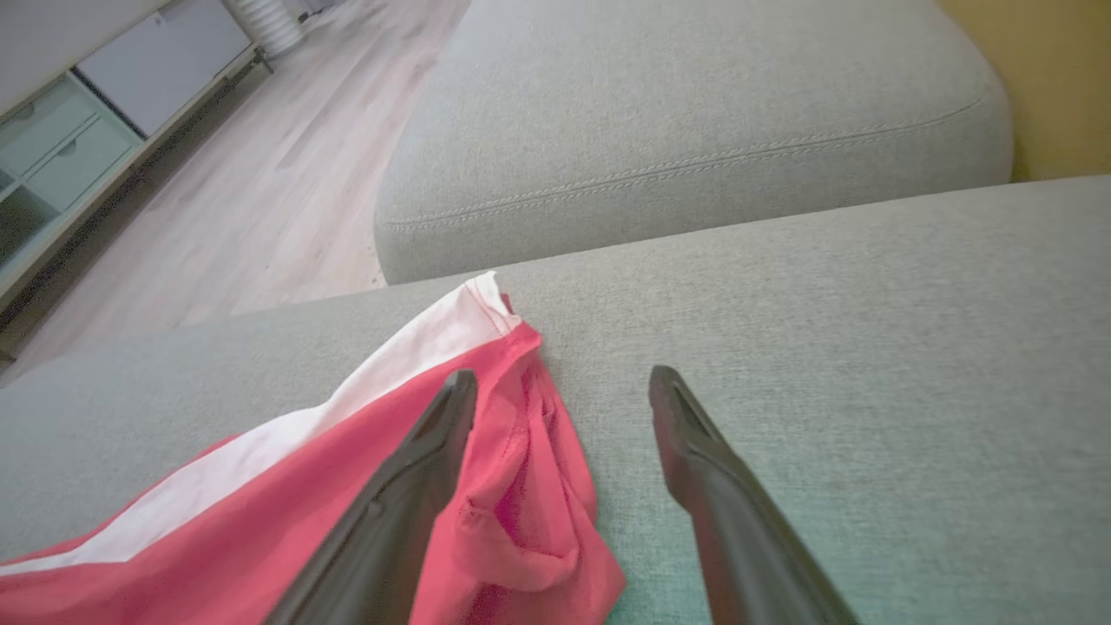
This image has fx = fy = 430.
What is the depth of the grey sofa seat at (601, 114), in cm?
36.6
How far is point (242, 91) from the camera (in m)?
2.323
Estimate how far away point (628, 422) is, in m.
0.166
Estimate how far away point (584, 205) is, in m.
0.345
